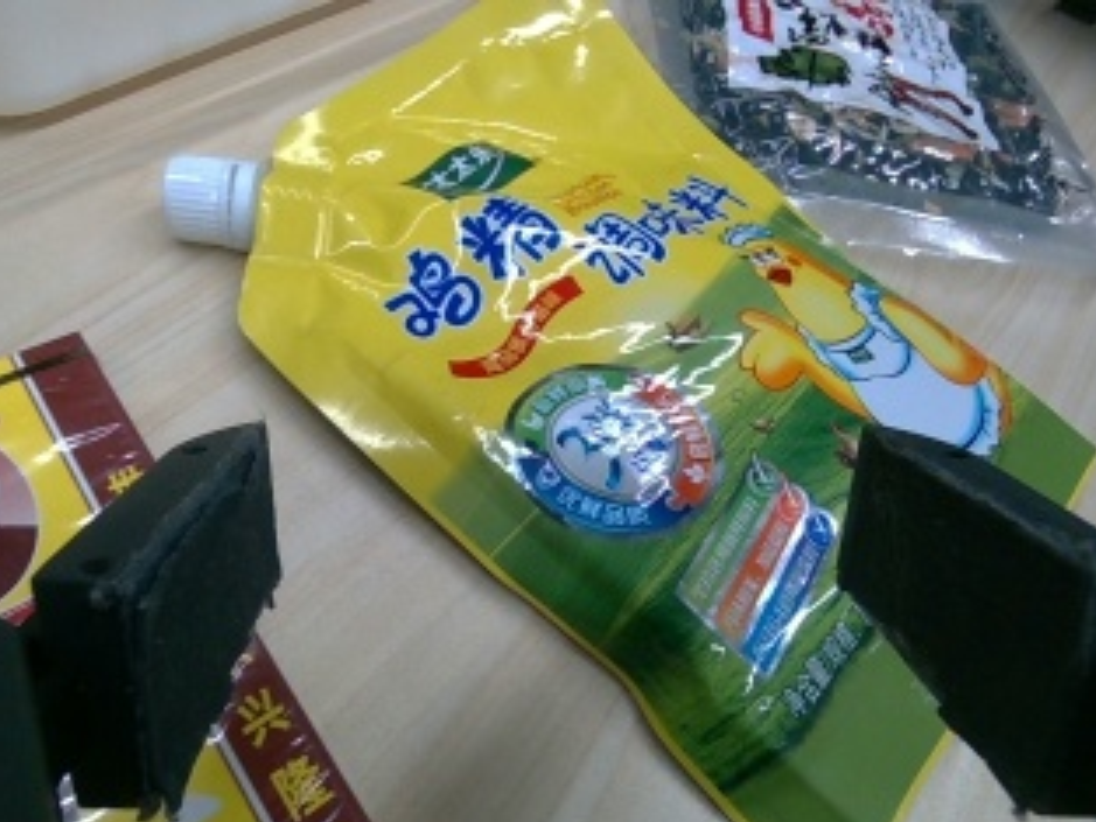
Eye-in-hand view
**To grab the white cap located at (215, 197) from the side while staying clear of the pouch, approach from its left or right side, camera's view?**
left

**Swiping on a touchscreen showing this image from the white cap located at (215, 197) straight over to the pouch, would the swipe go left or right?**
right

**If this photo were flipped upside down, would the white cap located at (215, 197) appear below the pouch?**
yes

